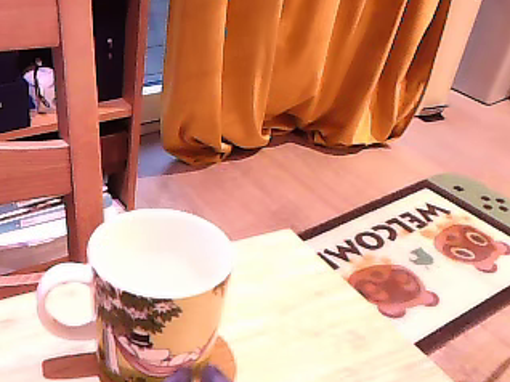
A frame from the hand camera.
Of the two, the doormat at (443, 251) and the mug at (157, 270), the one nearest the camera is the mug.
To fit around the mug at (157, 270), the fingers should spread 8.8 cm.
